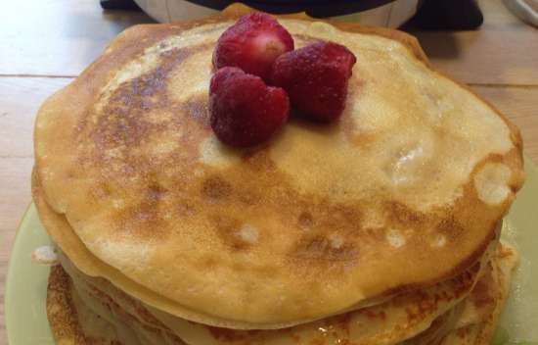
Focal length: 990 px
(1) What depth would a depth sensor at the camera report for the ripe red strawberry at (315, 78), in cm?
Solution: 40.4 cm.
(2) What's the as-the-crow-flies distance from the ripe red strawberry at (315, 78) to the top pancake at (282, 187), in cm?
Solution: I get 4.6 cm.
(3) What's the distance to the top pancake at (282, 187) from the camera position, in cm?
Solution: 40.3 cm, roughly.
(4) I need to know if point (510, 166) is closer than 79 cm to the camera.
Solution: yes
(5) Point (242, 195) to point (466, 215), how far, in cm?
Solution: They're about 9.3 cm apart.
(6) Report the depth value at point (466, 215). (Unit: cm)
Solution: The depth is 40.8 cm.
